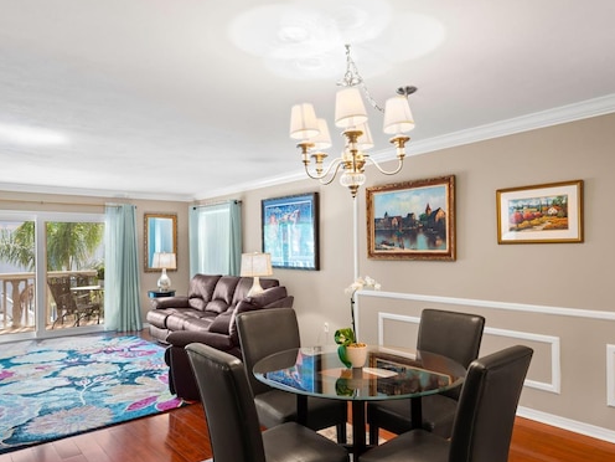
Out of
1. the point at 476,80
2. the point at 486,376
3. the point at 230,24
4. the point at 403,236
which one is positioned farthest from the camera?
the point at 403,236

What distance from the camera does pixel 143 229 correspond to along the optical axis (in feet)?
26.2

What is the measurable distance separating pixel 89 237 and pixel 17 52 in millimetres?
5790

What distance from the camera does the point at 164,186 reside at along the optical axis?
731cm

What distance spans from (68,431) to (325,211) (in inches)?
134

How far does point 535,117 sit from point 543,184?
1.71 ft

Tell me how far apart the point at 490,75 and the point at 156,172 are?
4.39 meters

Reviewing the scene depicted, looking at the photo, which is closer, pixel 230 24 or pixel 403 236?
pixel 230 24

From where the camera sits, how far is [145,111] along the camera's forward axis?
3.32 m

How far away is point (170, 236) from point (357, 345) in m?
6.37

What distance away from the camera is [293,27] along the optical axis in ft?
6.79

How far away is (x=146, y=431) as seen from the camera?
3.49 meters

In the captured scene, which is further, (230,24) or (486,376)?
(230,24)

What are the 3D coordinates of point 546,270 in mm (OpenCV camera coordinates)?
(1851, 303, 3499)

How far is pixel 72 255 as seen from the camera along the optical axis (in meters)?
7.40

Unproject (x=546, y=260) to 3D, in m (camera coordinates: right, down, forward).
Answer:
(1.85, 0.23, 3.50)

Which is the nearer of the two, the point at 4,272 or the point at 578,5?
the point at 578,5

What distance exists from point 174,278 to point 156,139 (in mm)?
4622

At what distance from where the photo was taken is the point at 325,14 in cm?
194

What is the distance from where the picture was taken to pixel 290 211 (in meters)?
6.05

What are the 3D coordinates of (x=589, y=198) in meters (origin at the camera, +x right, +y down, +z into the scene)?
(2.04, -0.24, 3.26)

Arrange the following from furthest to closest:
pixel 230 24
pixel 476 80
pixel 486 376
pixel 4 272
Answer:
pixel 4 272, pixel 476 80, pixel 230 24, pixel 486 376

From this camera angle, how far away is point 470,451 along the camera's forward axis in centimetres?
170
